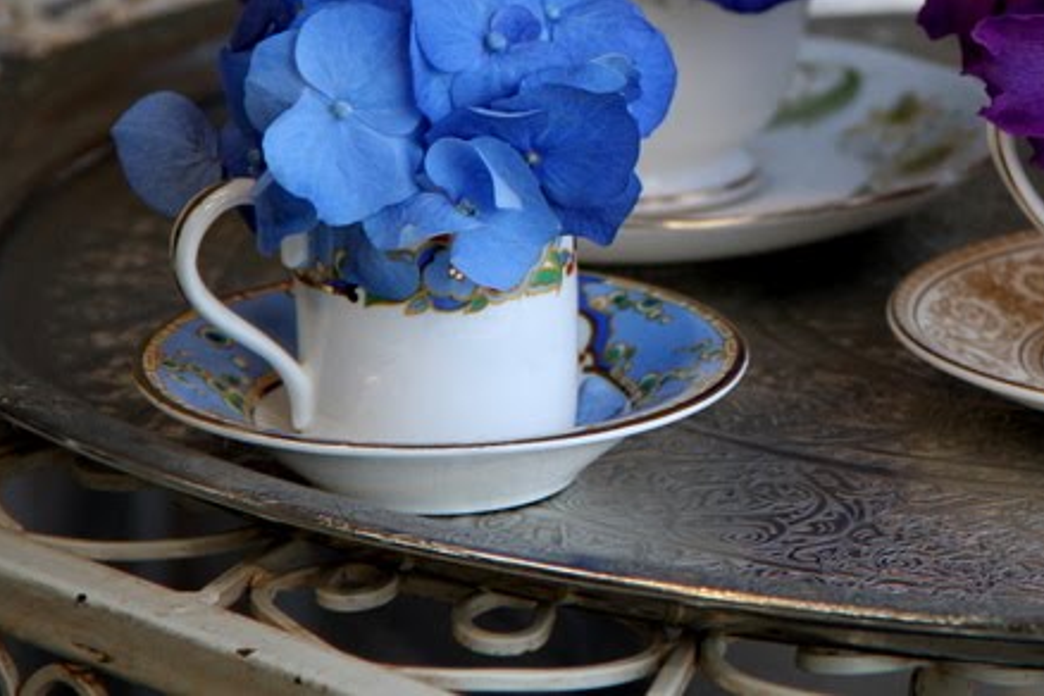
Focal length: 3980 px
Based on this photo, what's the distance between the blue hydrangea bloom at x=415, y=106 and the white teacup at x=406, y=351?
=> ~43 millimetres
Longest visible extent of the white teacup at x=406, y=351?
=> ~64 millimetres
